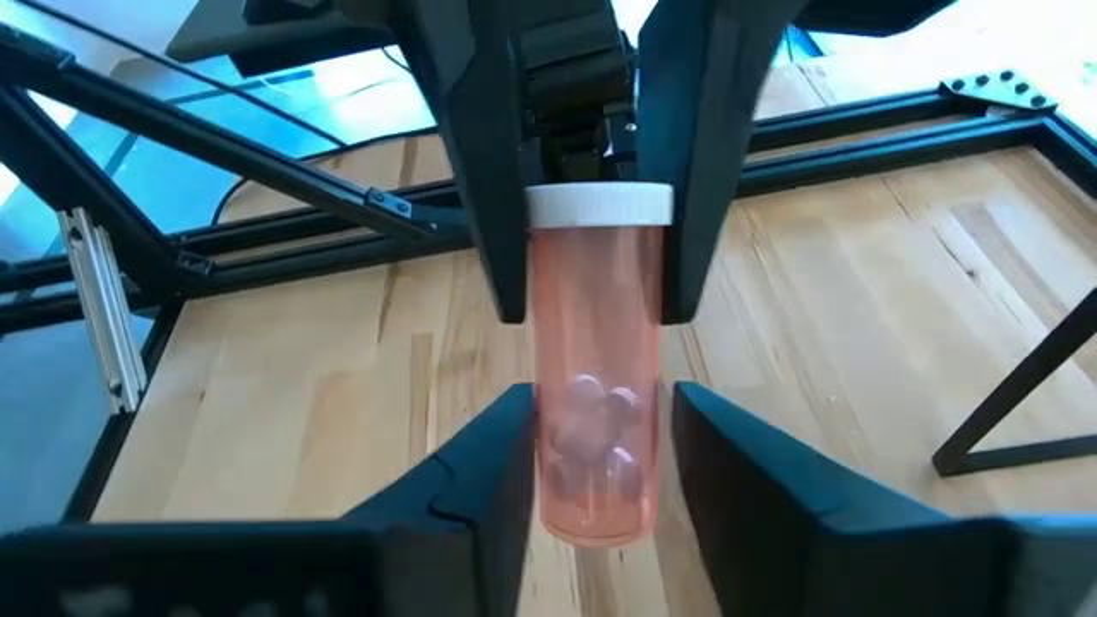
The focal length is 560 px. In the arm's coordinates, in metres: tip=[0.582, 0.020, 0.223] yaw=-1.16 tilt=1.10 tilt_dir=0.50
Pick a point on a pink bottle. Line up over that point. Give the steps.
Pink bottle: pixel (600, 221)
Where the gripper would land: (613, 403)
Error right in the image ≈ 0.002 m
Error up in the image ≈ 0.014 m
Image right, in the arm's axes = (cos(yaw), sin(yaw)) = (cos(-1.16), sin(-1.16)) = (0.399, -0.917)
Image up, in the arm's axes = (-sin(yaw), cos(yaw)) = (0.917, 0.399)
Move = error right * image right + error up * image up = 0.002 * (0.399, -0.917) + 0.014 * (0.917, 0.399) = (0.014, 0.004) m
Goal = tip + move = (0.582, 0.020) + (0.014, 0.004) = (0.596, 0.024) m
Distance to move = sqrt(0.014^2 + 0.004^2) = 0.015 m
Already lined up (within 0.02 m)? 0.015 < 0.02, so yes
